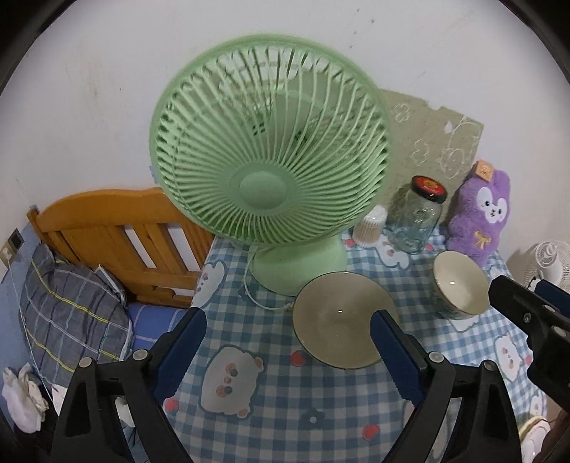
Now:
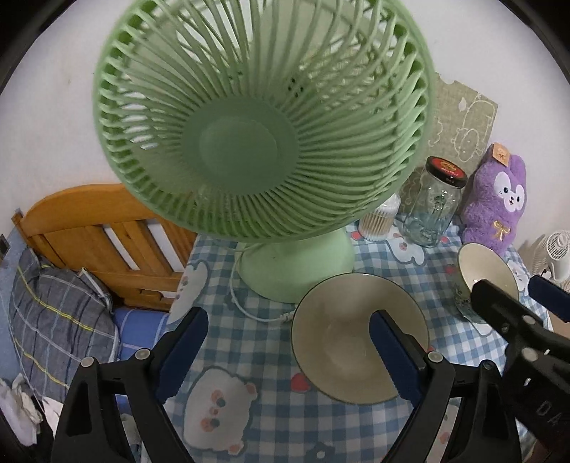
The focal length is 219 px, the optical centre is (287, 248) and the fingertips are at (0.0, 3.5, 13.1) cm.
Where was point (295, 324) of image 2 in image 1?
[295, 313]
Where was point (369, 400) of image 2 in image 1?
[355, 374]
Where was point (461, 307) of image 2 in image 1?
[436, 305]
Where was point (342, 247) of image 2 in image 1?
[337, 252]
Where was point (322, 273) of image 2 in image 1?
[318, 273]
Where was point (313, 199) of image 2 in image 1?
[308, 219]
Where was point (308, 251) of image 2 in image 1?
[308, 254]
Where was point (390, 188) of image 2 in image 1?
[365, 209]
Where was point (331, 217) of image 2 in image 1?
[321, 230]
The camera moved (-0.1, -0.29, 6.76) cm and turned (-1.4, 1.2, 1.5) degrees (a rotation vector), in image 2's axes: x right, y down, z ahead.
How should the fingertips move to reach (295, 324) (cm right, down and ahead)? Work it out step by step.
Same point in image 1: (295, 313)
Lens distortion: too large to triangulate
Estimated depth ≈ 17.9 cm
Right of the camera ≈ 0.7 cm
Down from the camera ≈ 6.5 cm
From the fingertips = (right, down, depth) - fingertips = (0.7, 6.5, 17.9) - (0.0, 3.5, 13.1) = (0.7, 3.0, 4.8) cm
Between the fingers? no
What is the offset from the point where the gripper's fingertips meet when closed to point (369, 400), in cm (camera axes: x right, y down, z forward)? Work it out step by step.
Same point in image 1: (355, 374)
Lens distortion: too large to triangulate
Estimated depth ≈ 12.8 cm
Right of the camera ≈ 6.2 cm
Down from the camera ≈ 11.5 cm
From the fingertips = (right, down, depth) - fingertips = (6.2, 11.5, 12.8) - (0.0, 3.5, 13.1) = (6.2, 8.0, -0.3) cm
Between the fingers? no
